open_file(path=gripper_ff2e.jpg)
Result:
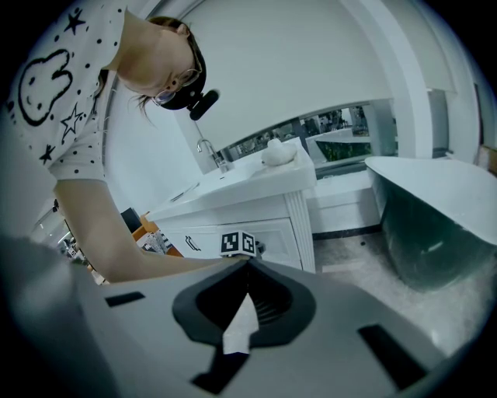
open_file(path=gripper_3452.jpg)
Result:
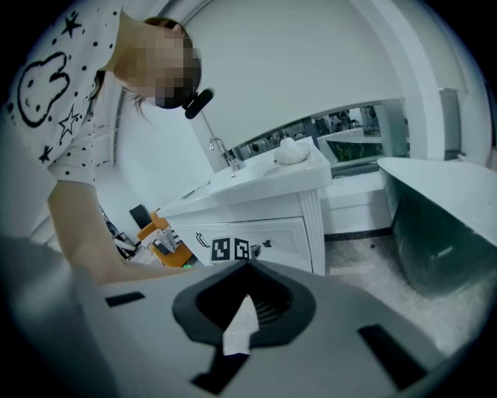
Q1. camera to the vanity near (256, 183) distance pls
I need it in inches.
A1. 11.1

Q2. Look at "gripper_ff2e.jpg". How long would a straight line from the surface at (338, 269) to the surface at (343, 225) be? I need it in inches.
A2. 13.8

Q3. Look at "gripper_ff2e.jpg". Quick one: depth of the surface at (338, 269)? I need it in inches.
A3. 27.3

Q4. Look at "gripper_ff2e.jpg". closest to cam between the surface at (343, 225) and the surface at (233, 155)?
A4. surface at (343, 225)

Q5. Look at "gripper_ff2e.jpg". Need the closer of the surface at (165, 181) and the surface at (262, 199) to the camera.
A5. surface at (262, 199)

